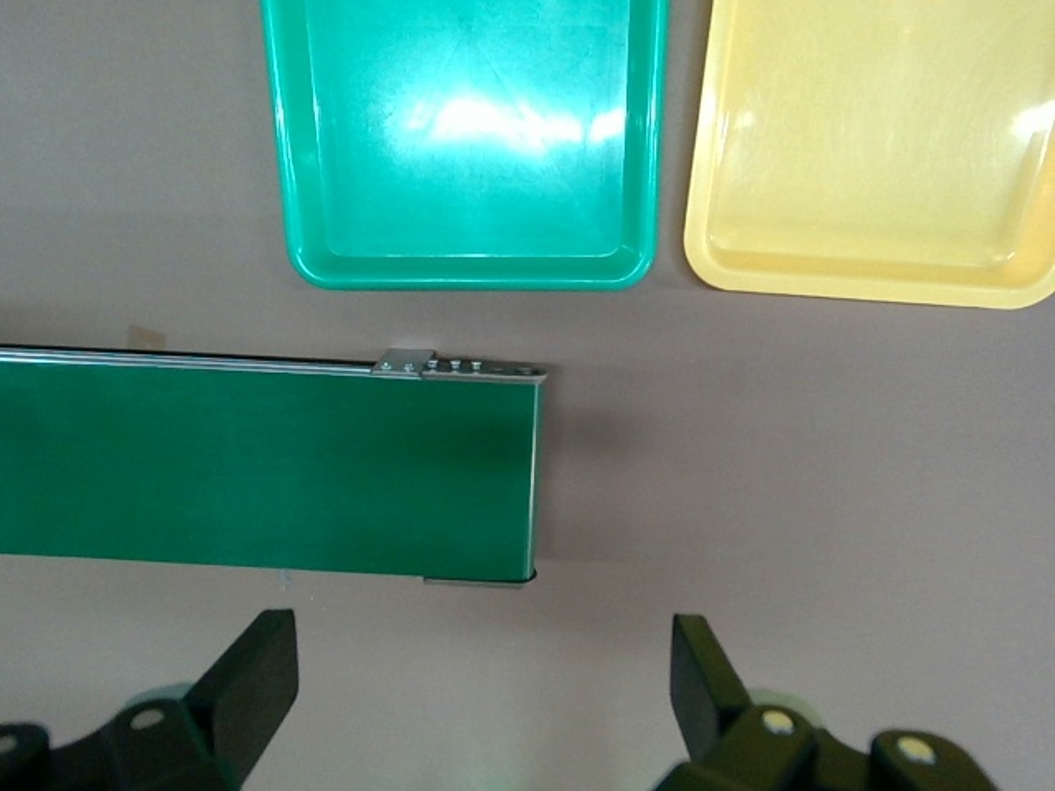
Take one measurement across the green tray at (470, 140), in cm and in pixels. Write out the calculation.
True span ≈ 24.9 cm
Edge pixels: (277, 144), (658, 144)
Span in the image = 658 − 277 = 381 px
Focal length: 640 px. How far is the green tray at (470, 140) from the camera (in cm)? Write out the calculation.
Distance from the camera = focal length × true span ÷ span in the image = 640 × 24.9 ÷ 381 = 41.8 cm
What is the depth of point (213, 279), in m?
0.469
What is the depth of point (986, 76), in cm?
41.3
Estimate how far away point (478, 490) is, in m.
0.443
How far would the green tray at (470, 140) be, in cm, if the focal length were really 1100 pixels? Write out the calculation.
Distance from the camera = focal length × true span ÷ span in the image = 1100 × 24.9 ÷ 381 = 71.9 cm
